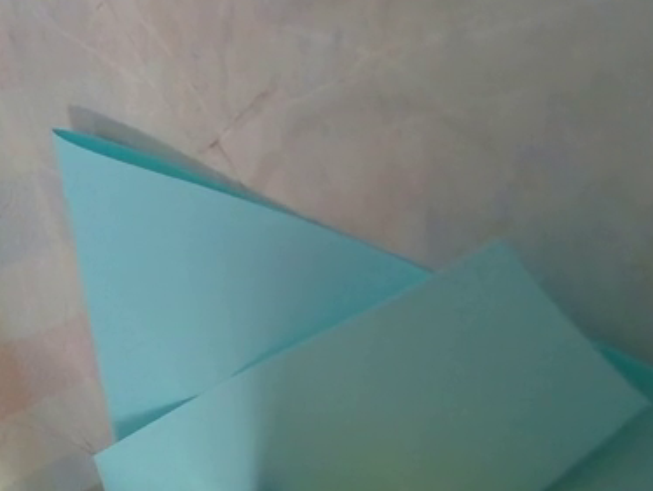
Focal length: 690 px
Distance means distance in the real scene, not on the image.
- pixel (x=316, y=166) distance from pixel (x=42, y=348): 10.0 centimetres
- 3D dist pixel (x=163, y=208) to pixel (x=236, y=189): 1.4 centimetres
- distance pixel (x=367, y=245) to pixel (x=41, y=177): 7.0 centimetres
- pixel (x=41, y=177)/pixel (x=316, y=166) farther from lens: pixel (x=41, y=177)
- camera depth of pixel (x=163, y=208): 8.2 centimetres
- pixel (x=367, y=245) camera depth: 6.2 centimetres
